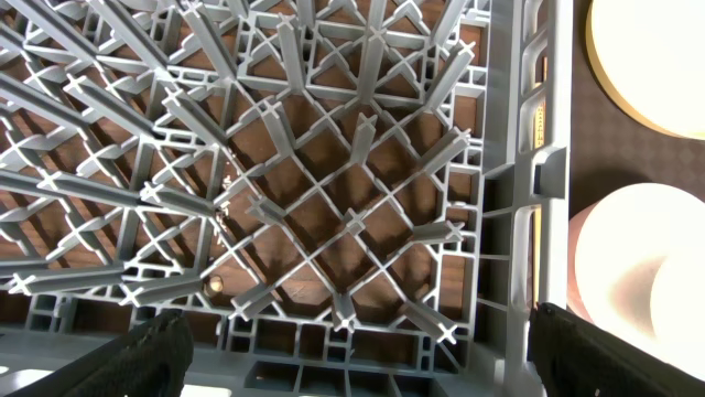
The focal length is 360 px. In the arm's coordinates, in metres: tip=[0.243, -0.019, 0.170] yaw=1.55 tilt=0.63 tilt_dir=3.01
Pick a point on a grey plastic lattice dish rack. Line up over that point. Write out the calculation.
Grey plastic lattice dish rack: at (99, 53)
Spot straight below the gripper: (334, 283)
Error right in the picture: about -0.183 m
Error up in the picture: about 0.168 m
Picture right, in the arm's axes = (cos(yaw), sin(yaw)) = (cos(1.55), sin(1.55)) = (0.021, 1.000)
Picture up, in the arm's axes = (-sin(yaw), cos(yaw)) = (-1.000, 0.021)
Move = error right * picture right + error up * picture up = -0.183 * (0.021, 1.000) + 0.168 * (-1.000, 0.021) = (-0.172, -0.179) m
Goal = tip + move = (0.243, -0.019) + (-0.172, -0.179) = (0.071, -0.198) m
Length of the move = sqrt((-0.172)^2 + (-0.179)^2) = 0.248 m
Already lined up (within 0.02 m)? 0.248 >= 0.02, so no
